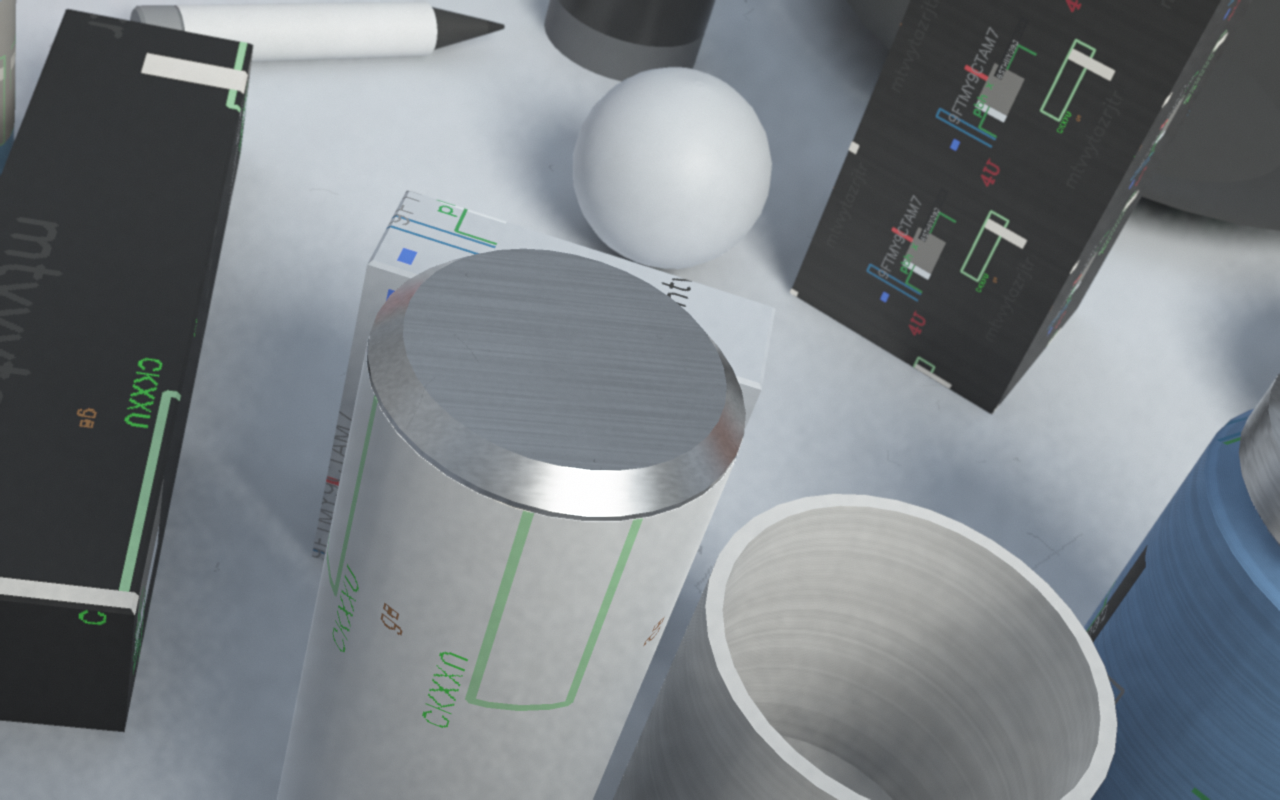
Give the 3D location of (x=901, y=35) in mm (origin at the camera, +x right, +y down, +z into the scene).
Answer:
(68, -95, 420)

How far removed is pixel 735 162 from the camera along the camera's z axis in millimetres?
435

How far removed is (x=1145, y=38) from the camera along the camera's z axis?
0.386 metres

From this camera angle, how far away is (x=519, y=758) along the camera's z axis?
0.235m

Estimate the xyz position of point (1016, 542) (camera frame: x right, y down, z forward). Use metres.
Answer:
(0.099, 0.037, 0.421)

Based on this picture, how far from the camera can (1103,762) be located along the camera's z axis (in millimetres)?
269

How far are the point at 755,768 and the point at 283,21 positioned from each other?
0.314m

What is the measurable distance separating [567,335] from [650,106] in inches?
8.86

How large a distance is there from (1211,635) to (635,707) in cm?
12.1

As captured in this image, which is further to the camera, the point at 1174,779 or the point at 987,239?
the point at 987,239

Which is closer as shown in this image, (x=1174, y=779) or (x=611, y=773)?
(x=1174, y=779)

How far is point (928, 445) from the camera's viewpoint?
1.449 feet

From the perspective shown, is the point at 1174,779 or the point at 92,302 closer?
the point at 1174,779

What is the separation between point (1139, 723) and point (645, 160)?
0.198 metres

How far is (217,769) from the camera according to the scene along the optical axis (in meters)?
0.310

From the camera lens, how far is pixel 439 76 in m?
0.516

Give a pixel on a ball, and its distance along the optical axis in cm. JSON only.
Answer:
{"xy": [671, 168], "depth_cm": 43.0}

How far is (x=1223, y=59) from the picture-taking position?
68.2cm
